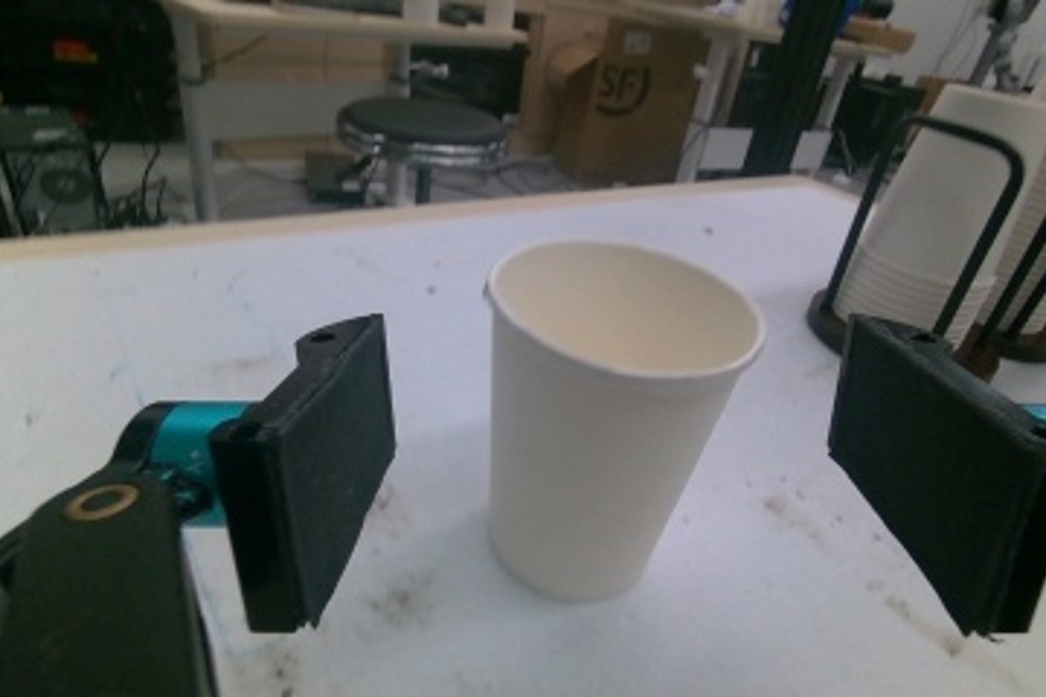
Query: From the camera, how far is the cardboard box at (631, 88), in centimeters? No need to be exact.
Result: about 259 cm
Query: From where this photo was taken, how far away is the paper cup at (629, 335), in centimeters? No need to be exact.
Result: about 20 cm
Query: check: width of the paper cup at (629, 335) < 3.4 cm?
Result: no
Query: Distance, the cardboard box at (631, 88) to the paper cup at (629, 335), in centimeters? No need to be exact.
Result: about 263 cm
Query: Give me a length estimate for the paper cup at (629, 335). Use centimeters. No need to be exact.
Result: about 10 cm
